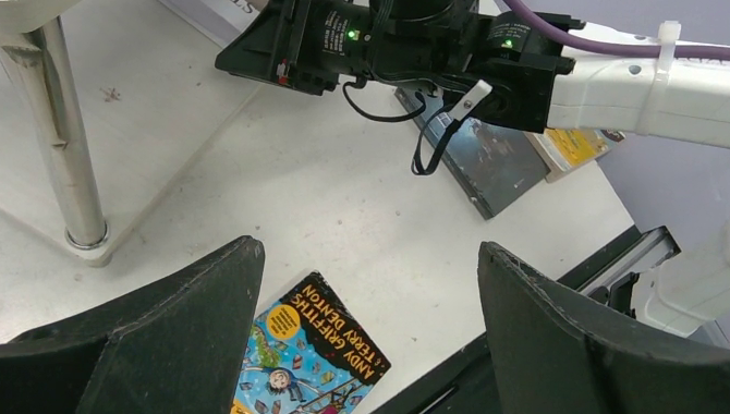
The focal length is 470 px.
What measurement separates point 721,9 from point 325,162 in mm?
580

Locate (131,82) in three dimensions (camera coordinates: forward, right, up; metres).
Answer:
(0.444, -0.218, 0.117)

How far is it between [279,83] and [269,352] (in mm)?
246

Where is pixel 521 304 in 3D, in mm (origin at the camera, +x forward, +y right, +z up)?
(101, 34, -21)

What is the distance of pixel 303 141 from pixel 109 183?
22.5cm

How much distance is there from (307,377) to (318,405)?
2.8cm

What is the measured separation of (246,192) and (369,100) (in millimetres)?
216

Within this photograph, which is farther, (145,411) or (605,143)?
(605,143)

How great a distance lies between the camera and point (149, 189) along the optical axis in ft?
1.366

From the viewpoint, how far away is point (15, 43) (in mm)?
167

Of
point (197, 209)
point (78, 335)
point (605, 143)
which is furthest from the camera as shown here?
point (605, 143)

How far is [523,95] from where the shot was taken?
1.033ft

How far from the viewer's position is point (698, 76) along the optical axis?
27.2 centimetres

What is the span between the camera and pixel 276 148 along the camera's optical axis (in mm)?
550

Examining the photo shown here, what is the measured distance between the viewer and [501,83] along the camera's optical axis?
12.38 inches

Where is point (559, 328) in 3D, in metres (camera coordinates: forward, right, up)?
(0.079, 0.033, -0.021)

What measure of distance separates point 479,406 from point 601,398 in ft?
1.699

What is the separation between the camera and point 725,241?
0.378 meters

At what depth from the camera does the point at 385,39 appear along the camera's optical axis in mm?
332

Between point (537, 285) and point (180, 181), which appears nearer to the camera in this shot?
point (537, 285)

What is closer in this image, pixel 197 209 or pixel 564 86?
pixel 564 86

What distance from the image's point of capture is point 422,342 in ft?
1.755

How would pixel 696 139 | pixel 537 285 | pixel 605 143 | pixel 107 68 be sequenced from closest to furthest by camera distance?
pixel 537 285, pixel 696 139, pixel 107 68, pixel 605 143
